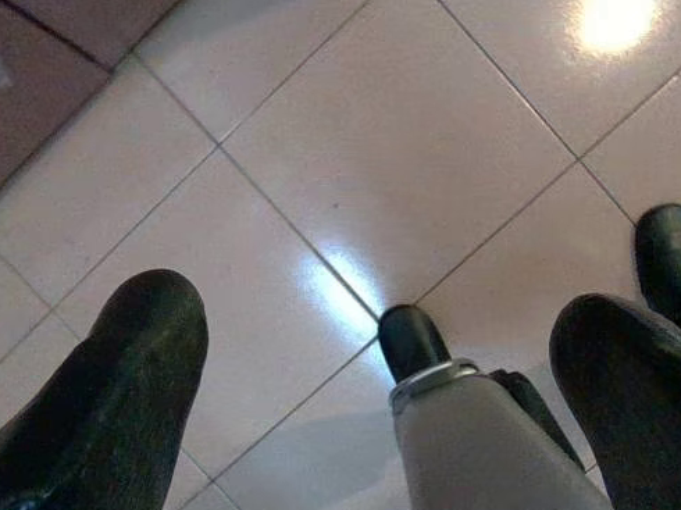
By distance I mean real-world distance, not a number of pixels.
Measured point to point, pixel 193,345 and pixel 405,18 are 59.7cm apart.
Measured point to point, the floor tiles @ 355,135 and pixel 313,431 are 35.3cm apart.
Measured point to point, pixel 320,81 and pixel 179,341 are 58.2cm apart.
Measured point to point, pixel 210,117 and pixel 442,305 are 34.3cm apart.
The depth of pixel 179,341 is 8.8cm.
The estimated depth of the floor tiles @ 355,135 from the camera is 63.3cm.
Checking pixel 193,345 against pixel 320,81, the farther from the camera turns out to be pixel 320,81.
